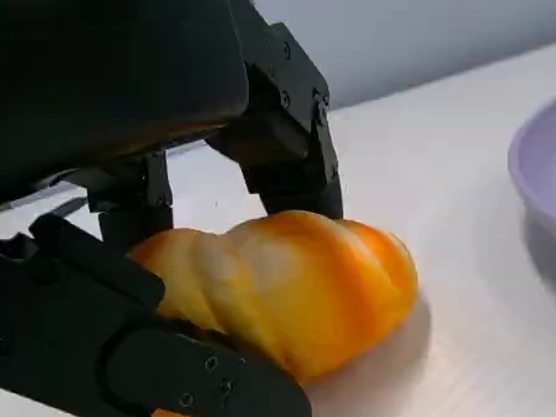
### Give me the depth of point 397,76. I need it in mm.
432 millimeters

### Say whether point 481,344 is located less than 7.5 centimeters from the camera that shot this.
No

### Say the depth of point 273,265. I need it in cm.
12.5 centimeters

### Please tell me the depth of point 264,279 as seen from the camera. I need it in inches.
4.9 inches

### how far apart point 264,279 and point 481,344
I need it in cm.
7.3 centimeters

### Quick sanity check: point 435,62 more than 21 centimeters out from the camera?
Yes

